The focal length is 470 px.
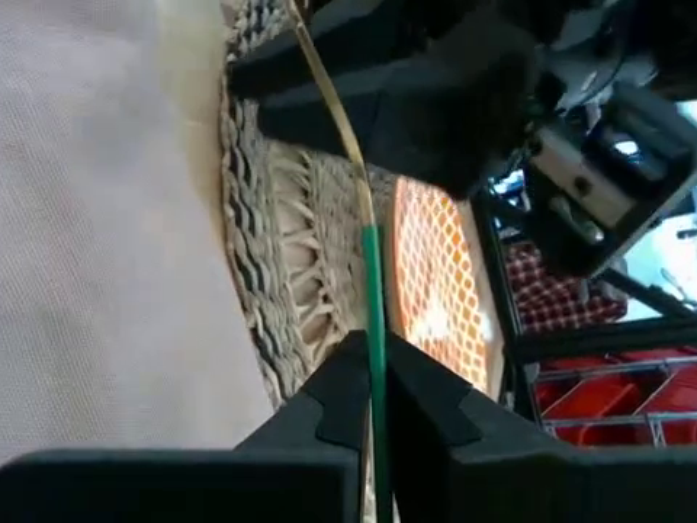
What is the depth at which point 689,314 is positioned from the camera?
24.10 inches

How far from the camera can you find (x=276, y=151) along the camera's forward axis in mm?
164

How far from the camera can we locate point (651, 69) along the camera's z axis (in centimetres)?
15.9

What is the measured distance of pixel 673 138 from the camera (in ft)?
0.498

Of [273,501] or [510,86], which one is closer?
[273,501]

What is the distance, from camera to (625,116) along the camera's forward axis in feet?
0.524

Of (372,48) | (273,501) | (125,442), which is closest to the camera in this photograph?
(273,501)

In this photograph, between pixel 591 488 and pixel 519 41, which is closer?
pixel 591 488

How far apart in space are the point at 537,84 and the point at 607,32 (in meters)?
0.023

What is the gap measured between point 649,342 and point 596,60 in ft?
1.985

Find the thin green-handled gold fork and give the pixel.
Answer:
(371, 276)

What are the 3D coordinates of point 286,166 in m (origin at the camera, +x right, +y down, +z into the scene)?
(-0.022, -0.034, 0.168)

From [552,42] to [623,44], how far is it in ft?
0.087

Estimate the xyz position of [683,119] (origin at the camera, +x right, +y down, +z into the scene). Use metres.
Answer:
(0.105, -0.044, 0.151)

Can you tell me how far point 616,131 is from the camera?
164 mm

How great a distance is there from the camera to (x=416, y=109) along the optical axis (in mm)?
147

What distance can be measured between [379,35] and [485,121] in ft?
0.149

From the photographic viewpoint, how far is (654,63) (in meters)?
0.158
